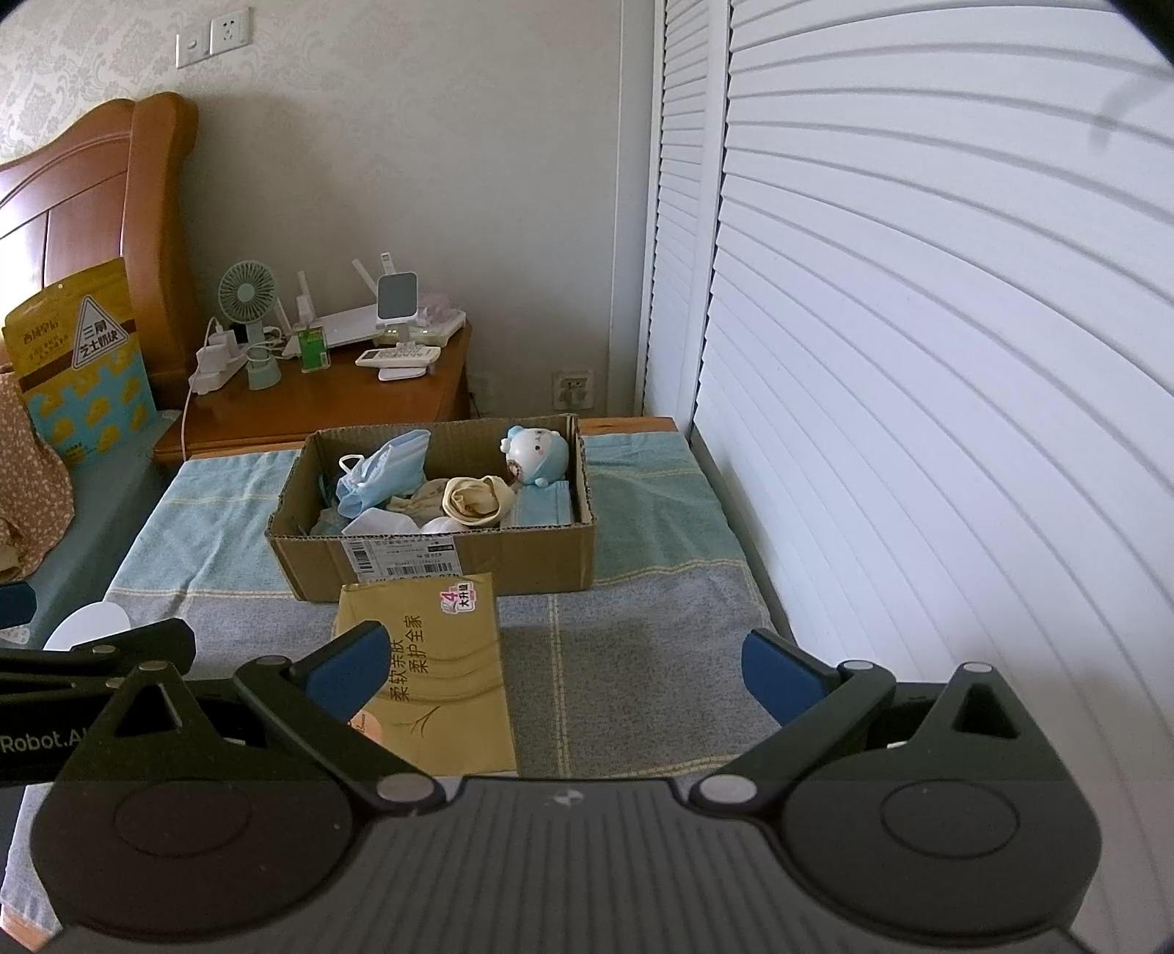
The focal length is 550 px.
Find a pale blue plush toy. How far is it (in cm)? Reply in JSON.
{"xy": [539, 456], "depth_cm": 41.4}
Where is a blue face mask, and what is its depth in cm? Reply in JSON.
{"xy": [382, 470], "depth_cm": 37.7}
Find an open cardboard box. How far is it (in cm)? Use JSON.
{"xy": [434, 553], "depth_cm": 34.8}
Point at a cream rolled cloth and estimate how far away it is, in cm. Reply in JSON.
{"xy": [478, 500], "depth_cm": 37.1}
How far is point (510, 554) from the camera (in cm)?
35.5
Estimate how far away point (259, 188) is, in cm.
78.1
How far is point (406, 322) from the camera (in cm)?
76.1
